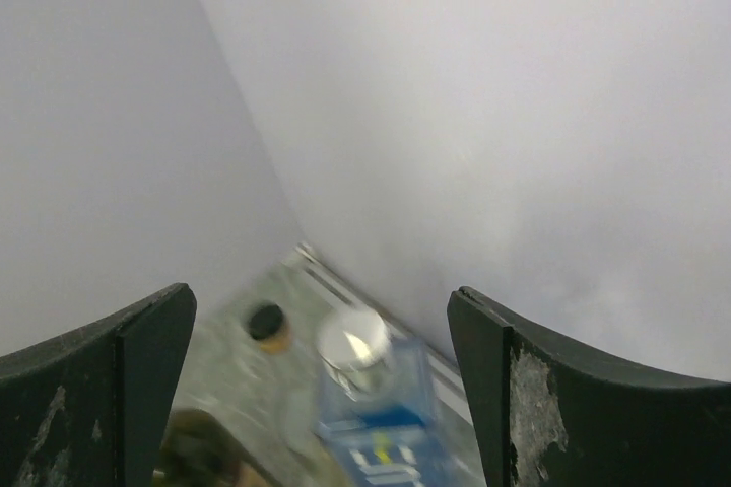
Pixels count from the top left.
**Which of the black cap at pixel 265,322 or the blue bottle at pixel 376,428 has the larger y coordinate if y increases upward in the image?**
The black cap.

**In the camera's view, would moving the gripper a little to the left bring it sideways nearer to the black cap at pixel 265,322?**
Yes.

